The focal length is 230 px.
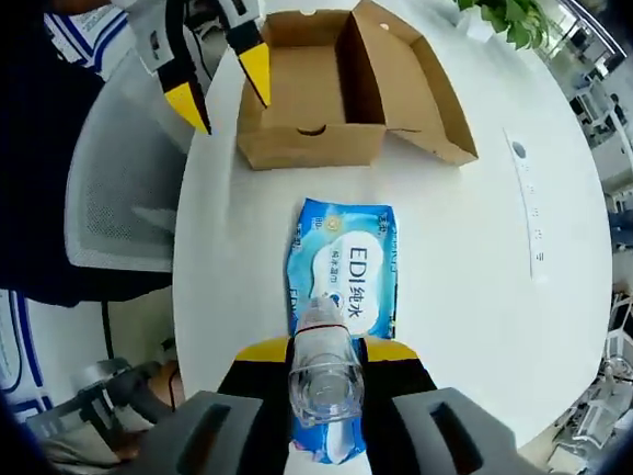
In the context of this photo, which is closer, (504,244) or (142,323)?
(504,244)

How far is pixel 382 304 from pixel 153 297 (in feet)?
4.18

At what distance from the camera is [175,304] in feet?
0.89

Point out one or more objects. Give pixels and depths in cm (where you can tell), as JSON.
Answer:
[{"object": "clear plastic bottle", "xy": [325, 375]}, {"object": "potted plant", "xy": [501, 10]}, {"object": "open brown cardboard shoe box", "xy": [336, 81], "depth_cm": 31.9}, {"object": "white table", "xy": [468, 252], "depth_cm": 27.3}, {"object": "soft blue wipes pack", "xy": [344, 273], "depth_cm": 23.8}]

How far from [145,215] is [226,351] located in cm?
21.7

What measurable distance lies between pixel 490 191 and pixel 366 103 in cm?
23.7

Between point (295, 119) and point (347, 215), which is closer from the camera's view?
point (347, 215)

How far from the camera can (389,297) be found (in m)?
0.23

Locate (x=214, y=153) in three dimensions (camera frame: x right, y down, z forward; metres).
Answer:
(-0.154, -0.126, 0.306)

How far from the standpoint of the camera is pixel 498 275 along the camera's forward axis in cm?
26.6

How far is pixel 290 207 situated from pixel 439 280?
0.22m

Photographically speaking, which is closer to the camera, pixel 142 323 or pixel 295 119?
pixel 295 119

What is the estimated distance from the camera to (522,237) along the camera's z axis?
0.897 ft

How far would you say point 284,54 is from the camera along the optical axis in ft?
1.11

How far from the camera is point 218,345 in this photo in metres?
0.26

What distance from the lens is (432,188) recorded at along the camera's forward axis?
289 millimetres

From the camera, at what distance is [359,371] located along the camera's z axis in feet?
0.25

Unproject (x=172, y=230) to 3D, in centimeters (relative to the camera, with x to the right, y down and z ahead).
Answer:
(-21.6, -1.0, 29.8)
